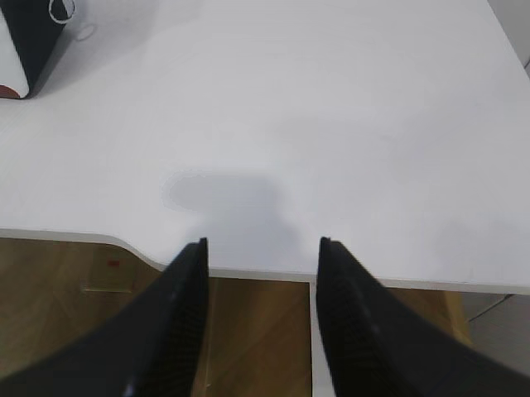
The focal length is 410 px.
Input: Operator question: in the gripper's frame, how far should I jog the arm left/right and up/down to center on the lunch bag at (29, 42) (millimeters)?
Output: Left by 213 mm, up by 35 mm.
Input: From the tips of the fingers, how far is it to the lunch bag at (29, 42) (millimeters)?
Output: 379 mm.
